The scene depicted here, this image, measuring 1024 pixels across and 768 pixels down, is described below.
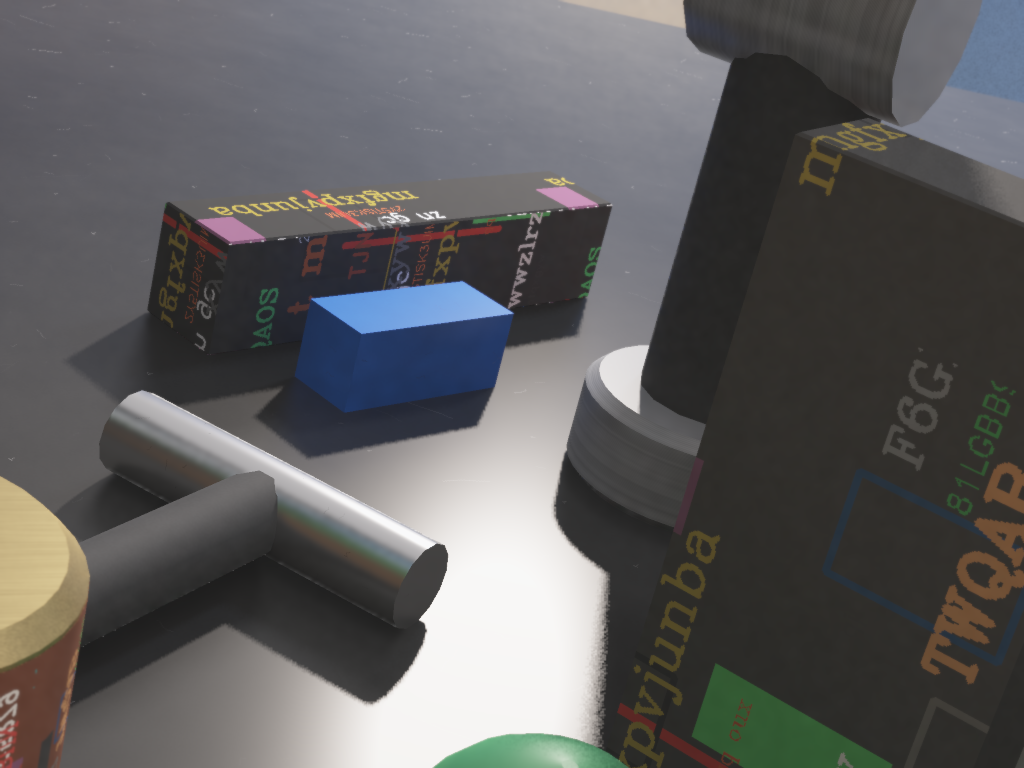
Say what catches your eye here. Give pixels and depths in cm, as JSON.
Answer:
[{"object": "block", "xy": [402, 345], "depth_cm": 66.1}]

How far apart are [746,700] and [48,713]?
19.5 centimetres

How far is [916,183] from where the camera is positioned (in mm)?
403

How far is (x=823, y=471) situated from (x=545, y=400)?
0.929ft

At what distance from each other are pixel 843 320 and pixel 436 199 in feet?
1.151

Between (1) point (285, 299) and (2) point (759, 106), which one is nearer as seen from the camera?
(2) point (759, 106)

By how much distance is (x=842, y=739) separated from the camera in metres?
0.442

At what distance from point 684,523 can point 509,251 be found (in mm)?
325

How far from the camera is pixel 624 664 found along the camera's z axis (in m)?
0.548

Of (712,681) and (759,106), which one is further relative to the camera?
(759,106)

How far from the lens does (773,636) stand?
0.447 metres

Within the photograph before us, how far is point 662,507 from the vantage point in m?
0.626

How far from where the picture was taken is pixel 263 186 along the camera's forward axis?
2.785 ft

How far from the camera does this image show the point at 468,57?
45.15 inches

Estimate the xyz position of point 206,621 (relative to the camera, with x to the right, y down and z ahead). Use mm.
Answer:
(-84, 65, 517)

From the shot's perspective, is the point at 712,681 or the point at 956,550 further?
the point at 712,681

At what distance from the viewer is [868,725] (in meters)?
0.437

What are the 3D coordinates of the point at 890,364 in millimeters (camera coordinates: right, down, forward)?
(83, -4, 415)
